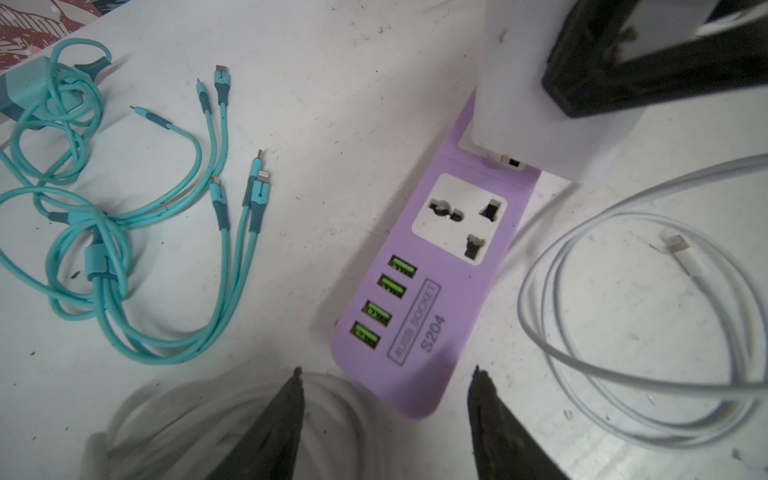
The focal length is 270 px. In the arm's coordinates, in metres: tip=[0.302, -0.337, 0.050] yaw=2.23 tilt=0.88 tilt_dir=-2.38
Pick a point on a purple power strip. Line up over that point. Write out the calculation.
Purple power strip: pixel (403, 369)
Where the gripper would land: (383, 387)
Error right in the picture ≈ 0.008 m
Error up in the picture ≈ 0.006 m
Picture right, in the arm's axes = (cos(yaw), sin(yaw)) = (cos(2.23), sin(2.23)) = (-0.612, 0.790)
Picture up, in the arm's axes = (-sin(yaw), cos(yaw)) = (-0.790, -0.612)
Move = error right * picture right + error up * picture up = 0.008 * (-0.612, 0.790) + 0.006 * (-0.790, -0.612) = (-0.010, 0.003) m
Target = tip + move = (0.302, -0.337) + (-0.010, 0.003) = (0.292, -0.334) m
Length of the move = sqrt((-0.010)^2 + 0.003^2) = 0.010 m
Lined up already (within 0.02 m)? 0.010 < 0.02, so yes
